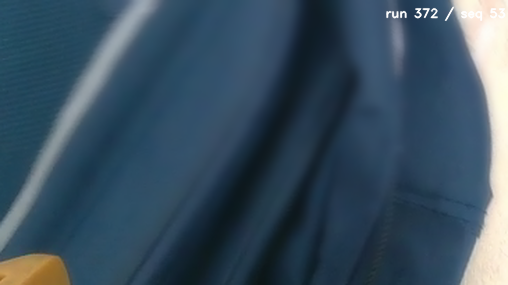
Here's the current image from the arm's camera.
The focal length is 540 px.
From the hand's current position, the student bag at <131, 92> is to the left.
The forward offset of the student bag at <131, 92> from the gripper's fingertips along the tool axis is 8.1 cm.
